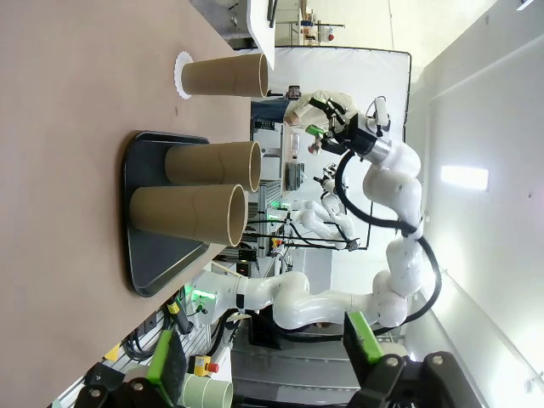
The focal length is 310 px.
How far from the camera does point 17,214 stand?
0.226 meters

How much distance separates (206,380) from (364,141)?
656 millimetres

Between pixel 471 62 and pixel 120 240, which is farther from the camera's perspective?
pixel 471 62

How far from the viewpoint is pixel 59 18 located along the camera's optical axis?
0.228 metres

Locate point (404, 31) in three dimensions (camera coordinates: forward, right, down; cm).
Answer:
(409.8, 224.1, -291.5)

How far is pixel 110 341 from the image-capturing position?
37.6 cm

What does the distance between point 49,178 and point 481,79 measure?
309.5cm

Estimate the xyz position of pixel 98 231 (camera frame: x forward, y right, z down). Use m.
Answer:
(0.355, -0.217, 0.027)

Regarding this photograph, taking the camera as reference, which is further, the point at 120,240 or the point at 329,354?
the point at 329,354

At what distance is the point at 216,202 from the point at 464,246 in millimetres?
2859

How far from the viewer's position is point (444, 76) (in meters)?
2.993

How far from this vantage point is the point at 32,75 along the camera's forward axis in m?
0.218

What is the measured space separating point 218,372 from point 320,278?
5.012 ft

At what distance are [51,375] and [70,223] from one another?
0.182 metres

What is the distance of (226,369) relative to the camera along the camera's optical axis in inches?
47.58

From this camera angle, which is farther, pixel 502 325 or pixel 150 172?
pixel 502 325

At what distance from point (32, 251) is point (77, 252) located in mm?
72

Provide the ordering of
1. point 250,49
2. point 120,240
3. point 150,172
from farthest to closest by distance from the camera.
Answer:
point 250,49 > point 150,172 > point 120,240

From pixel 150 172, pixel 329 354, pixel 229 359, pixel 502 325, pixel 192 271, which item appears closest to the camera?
pixel 150 172

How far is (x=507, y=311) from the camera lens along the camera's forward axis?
1636mm

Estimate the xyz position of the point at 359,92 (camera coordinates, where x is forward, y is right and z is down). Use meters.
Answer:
(3.233, 1.050, -1.345)

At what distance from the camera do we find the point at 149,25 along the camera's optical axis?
0.404 metres

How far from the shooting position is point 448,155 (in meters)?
2.981
